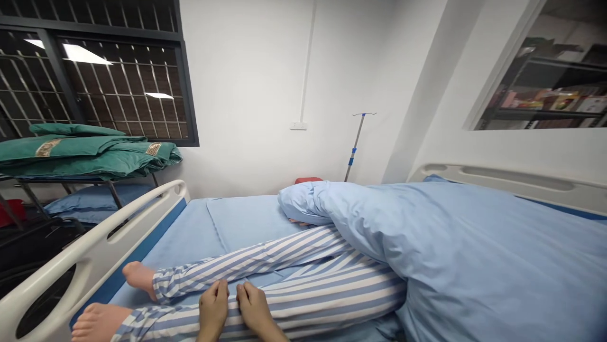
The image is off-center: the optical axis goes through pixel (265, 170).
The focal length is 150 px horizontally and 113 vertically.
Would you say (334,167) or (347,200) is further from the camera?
(334,167)

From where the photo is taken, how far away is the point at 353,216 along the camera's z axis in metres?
0.51

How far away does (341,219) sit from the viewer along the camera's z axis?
1.731 feet

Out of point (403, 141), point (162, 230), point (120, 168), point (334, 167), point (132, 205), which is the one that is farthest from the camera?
point (334, 167)

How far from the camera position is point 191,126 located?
134.8 cm

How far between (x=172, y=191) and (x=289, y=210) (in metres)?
0.69

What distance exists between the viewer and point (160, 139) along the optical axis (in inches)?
59.90

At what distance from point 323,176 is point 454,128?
1213 millimetres

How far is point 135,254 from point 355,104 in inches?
73.80

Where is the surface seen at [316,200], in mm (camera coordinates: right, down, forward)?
(238, 184, 687)

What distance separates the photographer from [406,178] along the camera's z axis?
5.059ft

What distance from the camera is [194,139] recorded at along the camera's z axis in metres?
1.43

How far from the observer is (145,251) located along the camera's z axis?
0.61 m

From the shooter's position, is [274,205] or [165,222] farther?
[274,205]

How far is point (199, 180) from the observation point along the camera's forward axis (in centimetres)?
174.6

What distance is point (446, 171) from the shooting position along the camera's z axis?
1.25 meters

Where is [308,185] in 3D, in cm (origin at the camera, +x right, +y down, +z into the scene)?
(23.9, 11.4, 82.4)

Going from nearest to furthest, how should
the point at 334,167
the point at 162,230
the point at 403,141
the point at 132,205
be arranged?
the point at 132,205
the point at 162,230
the point at 403,141
the point at 334,167

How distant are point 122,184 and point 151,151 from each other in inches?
32.78

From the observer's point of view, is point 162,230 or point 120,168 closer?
point 162,230

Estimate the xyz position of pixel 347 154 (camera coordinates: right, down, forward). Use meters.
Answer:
(0.864, -0.222, 1.560)

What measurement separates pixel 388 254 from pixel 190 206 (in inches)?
41.38

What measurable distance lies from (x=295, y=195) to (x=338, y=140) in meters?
1.09
